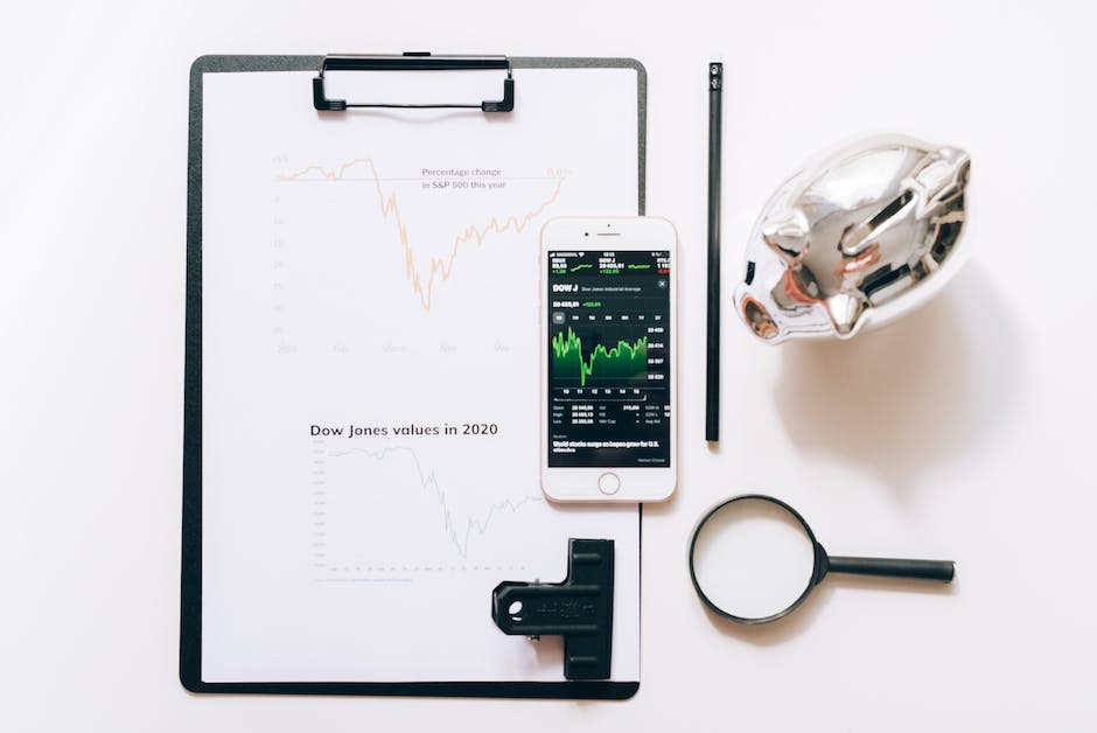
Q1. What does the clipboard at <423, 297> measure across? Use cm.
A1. Around 23.6 cm.

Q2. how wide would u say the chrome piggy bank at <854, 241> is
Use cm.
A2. Around 7.3 cm.

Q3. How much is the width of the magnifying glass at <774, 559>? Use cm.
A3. Around 6.0 cm.

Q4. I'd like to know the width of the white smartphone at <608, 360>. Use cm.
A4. Around 6.7 cm.

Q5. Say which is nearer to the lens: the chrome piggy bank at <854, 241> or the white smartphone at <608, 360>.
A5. The chrome piggy bank.

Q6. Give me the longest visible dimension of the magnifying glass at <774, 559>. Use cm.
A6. Around 12.8 cm.

